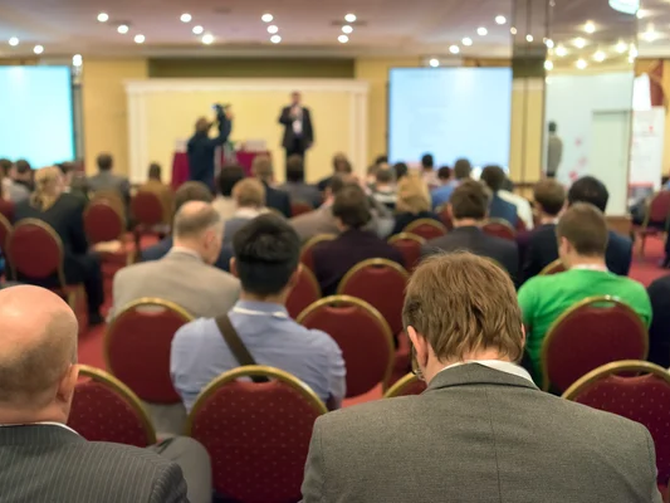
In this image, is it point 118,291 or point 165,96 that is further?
point 165,96

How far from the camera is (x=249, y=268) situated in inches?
106

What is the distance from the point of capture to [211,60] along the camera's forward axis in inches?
734

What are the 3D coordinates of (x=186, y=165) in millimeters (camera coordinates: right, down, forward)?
(-2751, -1597, 14134)

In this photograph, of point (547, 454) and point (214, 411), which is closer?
point (547, 454)

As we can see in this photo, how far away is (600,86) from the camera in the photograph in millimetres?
8702

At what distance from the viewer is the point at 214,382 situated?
2125 millimetres

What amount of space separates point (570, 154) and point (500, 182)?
2.76 metres

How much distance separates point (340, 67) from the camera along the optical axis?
61.5 ft

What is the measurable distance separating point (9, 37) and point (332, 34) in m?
6.25

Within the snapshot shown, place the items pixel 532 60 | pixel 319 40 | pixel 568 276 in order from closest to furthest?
1. pixel 568 276
2. pixel 532 60
3. pixel 319 40

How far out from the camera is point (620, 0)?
820 cm

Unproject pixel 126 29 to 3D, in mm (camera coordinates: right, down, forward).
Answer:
(-3806, -4046, 13882)

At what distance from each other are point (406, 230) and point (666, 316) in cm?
280

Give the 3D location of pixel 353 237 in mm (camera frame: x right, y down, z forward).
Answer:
(115, -88, 4682)

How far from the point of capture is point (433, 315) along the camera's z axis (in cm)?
144

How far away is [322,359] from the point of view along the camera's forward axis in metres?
2.53

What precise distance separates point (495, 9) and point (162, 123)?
8481 mm

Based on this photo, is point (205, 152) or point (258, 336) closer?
point (258, 336)

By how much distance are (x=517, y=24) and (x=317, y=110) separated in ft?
23.8

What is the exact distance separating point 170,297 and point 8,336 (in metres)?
2.03

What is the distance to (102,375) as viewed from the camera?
2.11 meters

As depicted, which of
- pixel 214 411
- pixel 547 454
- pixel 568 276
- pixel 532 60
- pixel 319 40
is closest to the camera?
pixel 547 454
